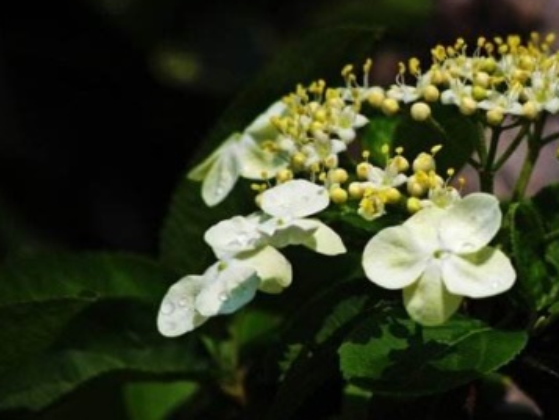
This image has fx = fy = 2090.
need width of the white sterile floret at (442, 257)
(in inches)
about 0.9 inches
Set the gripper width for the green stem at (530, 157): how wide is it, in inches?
about 0.1 inches
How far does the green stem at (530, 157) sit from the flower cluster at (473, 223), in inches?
about 1.6 inches
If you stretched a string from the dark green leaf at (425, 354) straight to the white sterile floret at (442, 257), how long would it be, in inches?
about 0.8 inches
